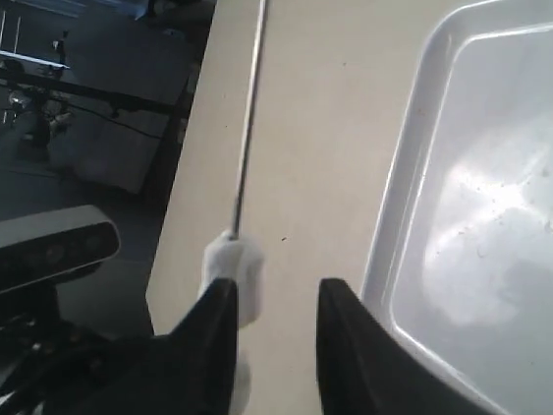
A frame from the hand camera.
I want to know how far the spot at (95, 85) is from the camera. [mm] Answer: Approx. 1632mm
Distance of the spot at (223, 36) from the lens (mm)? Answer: Approx. 707mm
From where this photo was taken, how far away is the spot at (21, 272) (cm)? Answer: Approx. 23.1cm
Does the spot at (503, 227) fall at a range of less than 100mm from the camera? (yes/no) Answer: No
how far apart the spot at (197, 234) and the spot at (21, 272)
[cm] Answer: Approx. 41.9cm
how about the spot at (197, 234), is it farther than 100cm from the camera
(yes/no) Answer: No
